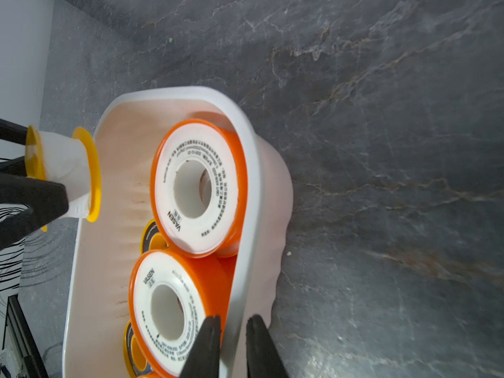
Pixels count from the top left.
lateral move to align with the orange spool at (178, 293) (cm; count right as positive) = -3.1
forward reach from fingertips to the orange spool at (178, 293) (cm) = 3.2
